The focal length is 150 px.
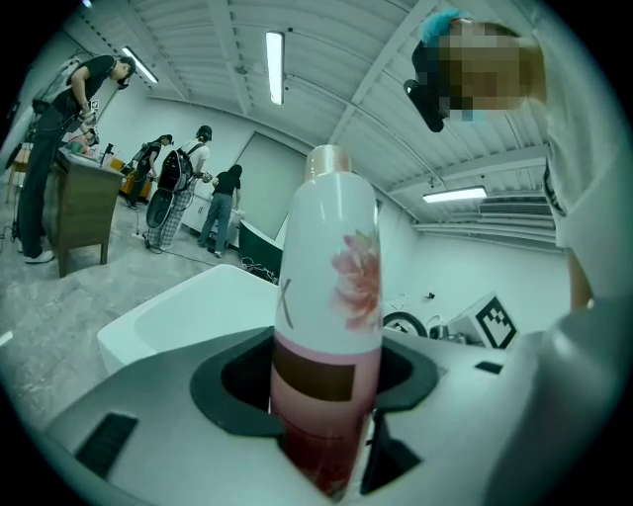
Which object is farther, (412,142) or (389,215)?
(389,215)

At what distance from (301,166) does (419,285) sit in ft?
13.38

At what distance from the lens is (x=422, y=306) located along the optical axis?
2.92m

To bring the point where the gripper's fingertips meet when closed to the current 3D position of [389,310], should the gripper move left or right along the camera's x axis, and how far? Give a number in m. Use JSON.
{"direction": "right", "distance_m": 1.760}

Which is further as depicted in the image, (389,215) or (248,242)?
(389,215)

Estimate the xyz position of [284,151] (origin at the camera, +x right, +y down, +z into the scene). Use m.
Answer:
(-0.716, -2.365, 3.042)

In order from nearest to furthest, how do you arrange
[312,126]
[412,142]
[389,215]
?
[412,142] → [312,126] → [389,215]

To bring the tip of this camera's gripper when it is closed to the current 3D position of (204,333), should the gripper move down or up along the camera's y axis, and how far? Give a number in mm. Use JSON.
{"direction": "down", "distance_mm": 315}

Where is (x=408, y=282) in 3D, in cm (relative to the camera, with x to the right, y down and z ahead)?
(250.7, 77.4, 358.9)

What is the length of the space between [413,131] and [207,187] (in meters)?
3.88

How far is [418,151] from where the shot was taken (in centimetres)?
187.5

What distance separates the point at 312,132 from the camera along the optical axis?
2.72 m

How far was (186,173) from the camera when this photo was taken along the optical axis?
1.29 meters

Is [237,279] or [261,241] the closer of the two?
[237,279]

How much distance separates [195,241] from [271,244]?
55.74 inches

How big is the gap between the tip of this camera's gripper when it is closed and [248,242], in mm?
2628

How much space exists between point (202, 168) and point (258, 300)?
5.845 feet

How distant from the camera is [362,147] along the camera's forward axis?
251.8cm

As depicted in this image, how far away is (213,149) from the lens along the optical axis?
2.62m

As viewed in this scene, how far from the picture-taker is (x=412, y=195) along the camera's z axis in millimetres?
3026

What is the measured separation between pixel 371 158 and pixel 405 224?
204.9 cm

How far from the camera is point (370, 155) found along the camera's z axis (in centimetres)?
262.3

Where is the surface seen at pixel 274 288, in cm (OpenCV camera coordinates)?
(-24.9, 21.3, 88.4)

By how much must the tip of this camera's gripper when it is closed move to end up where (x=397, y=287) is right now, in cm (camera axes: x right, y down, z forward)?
(231.9, 91.0, 378.4)

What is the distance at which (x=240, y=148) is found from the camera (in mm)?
2795

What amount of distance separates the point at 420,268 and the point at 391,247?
0.97 m

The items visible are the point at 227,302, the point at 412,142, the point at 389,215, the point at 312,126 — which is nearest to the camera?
the point at 227,302
